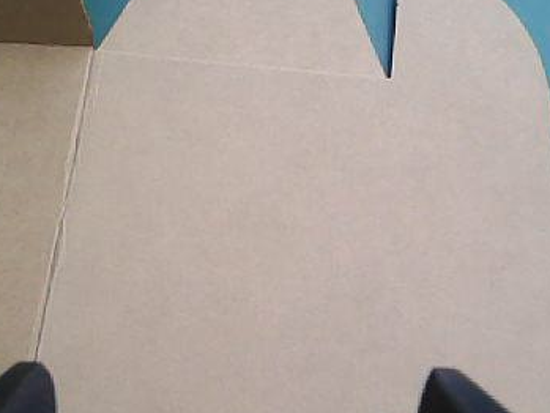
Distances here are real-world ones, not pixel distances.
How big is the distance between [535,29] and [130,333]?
1.066 ft

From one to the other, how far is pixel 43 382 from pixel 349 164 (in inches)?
14.38

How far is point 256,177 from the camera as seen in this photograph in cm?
45.4

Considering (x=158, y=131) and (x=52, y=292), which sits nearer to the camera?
(x=52, y=292)

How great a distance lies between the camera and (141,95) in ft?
1.547

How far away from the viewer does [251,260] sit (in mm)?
430

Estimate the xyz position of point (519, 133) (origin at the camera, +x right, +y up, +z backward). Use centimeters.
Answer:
(14.7, 4.4, -48.4)

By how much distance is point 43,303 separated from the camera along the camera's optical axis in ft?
1.338

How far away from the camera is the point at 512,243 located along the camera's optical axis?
1.478ft

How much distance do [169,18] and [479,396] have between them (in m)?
0.426

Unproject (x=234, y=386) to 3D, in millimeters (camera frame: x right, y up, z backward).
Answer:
(-21, -93, -398)

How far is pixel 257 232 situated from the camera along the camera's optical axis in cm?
43.8

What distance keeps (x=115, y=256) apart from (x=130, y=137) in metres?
0.076

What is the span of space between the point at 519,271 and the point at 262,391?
16.0 cm

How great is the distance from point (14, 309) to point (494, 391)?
254 mm

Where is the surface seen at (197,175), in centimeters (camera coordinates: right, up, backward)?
(-4.5, 1.8, -45.0)

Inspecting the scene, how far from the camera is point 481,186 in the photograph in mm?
465

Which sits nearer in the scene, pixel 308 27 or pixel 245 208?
pixel 245 208

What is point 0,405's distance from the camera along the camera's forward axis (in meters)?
0.099

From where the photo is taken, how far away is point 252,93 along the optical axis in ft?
1.574
